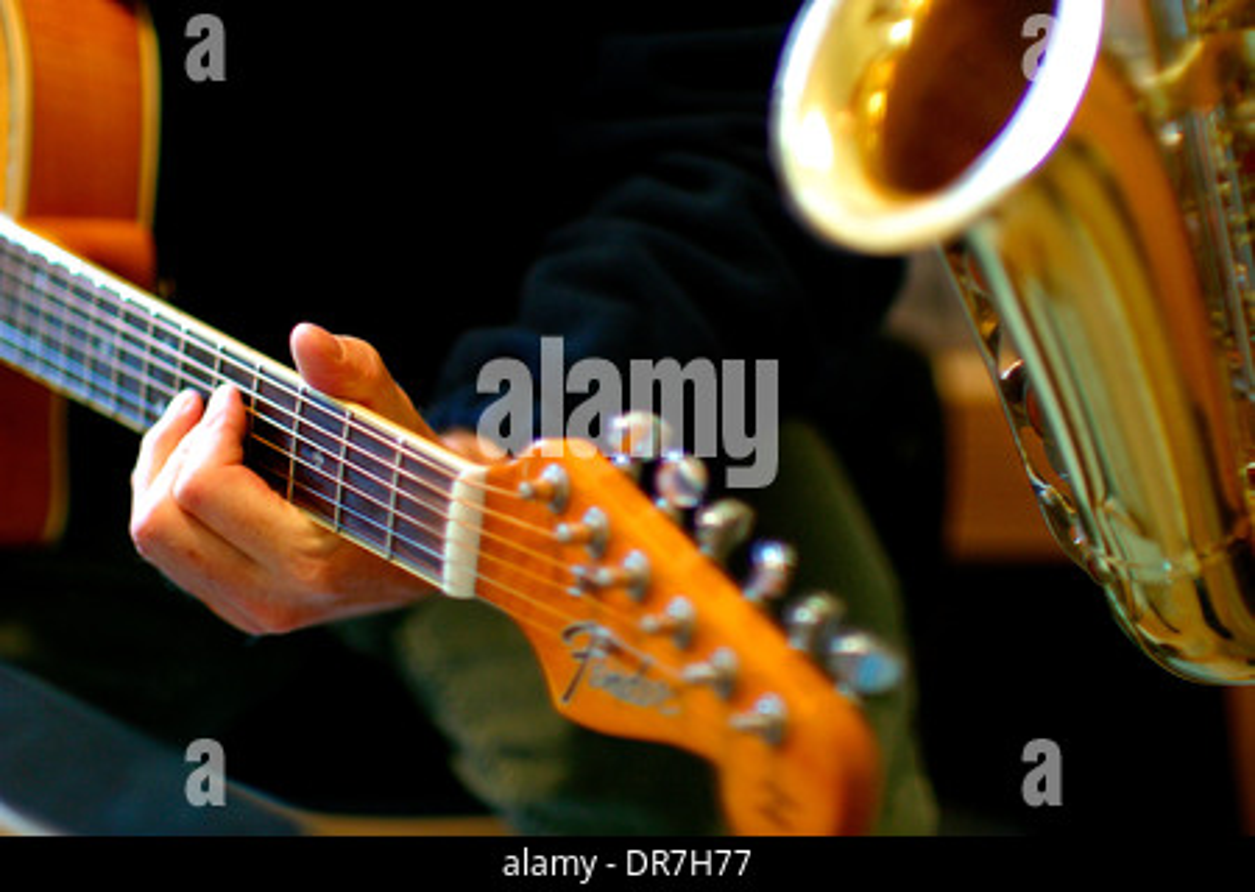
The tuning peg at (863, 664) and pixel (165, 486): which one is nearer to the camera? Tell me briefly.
The closer one is the tuning peg at (863, 664).
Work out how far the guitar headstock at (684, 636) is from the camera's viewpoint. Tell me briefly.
I'd estimate 59.7 centimeters.
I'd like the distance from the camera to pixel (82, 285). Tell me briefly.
Approximately 78.6 centimeters.
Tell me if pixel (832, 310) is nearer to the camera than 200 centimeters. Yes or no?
Yes.
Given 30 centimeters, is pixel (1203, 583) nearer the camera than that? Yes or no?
No.
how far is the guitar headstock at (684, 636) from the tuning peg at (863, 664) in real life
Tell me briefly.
I'd say 6.0 centimeters.
